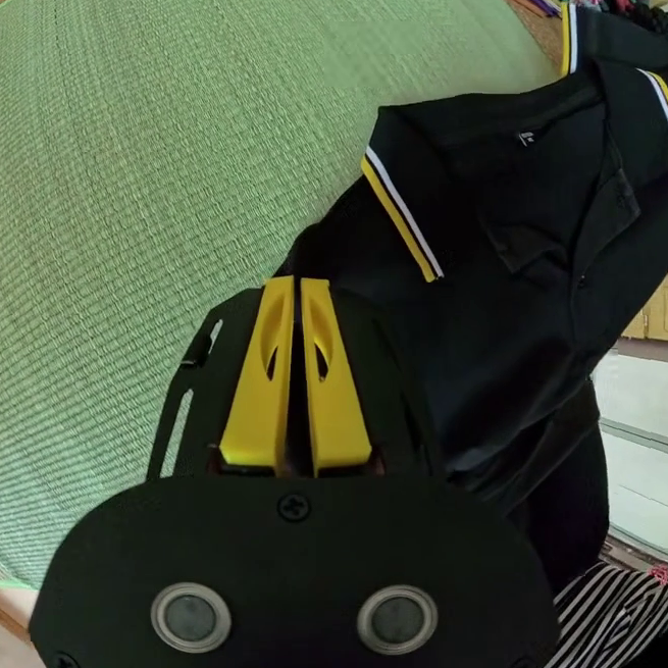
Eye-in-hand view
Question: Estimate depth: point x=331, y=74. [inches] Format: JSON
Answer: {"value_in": 6.6}

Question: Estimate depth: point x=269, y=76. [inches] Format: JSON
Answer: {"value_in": 6.0}

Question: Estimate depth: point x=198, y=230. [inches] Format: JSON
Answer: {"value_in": 6.2}

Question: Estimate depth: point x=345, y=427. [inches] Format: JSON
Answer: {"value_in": 2.9}

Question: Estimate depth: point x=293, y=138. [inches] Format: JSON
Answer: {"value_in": 6.6}

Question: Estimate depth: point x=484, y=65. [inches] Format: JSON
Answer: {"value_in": 8.6}

